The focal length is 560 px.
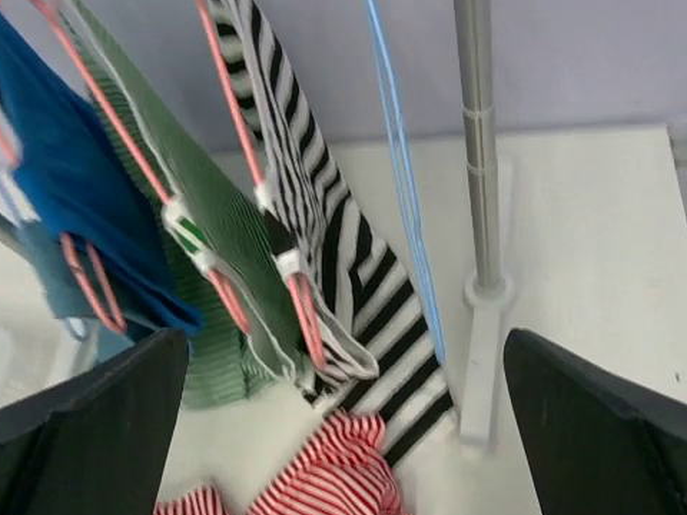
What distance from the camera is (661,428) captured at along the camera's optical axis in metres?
0.080

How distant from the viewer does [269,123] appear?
39.7cm

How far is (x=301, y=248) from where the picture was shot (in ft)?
1.135

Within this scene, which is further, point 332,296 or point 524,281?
point 524,281

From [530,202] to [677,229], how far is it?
0.167m

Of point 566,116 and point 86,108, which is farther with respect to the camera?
point 566,116

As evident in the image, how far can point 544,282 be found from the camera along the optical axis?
0.636 metres

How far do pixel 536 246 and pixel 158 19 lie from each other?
0.501 metres

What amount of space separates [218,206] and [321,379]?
213 mm

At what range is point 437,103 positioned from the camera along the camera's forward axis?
2.329 ft

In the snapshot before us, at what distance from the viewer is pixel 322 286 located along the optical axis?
1.915 feet

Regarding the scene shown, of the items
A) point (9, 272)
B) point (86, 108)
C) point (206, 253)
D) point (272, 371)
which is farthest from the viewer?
point (9, 272)

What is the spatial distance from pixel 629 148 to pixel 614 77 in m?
0.095

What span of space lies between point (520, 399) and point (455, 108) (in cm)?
63.0

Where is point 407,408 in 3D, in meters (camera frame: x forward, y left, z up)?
(0.600, -0.069, -0.163)

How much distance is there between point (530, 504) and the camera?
0.534 metres

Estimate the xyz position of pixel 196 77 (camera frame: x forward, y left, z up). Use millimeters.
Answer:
(698, 182, 222)

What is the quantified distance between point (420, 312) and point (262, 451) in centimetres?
23.2

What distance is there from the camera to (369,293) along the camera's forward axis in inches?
25.05

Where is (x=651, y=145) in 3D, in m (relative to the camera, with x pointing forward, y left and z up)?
(0.692, -0.385, 0.140)

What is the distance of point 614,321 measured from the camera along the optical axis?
60.0 cm

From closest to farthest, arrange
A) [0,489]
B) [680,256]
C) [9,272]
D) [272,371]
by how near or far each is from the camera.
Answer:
[0,489], [272,371], [680,256], [9,272]

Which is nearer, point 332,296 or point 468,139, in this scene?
point 468,139
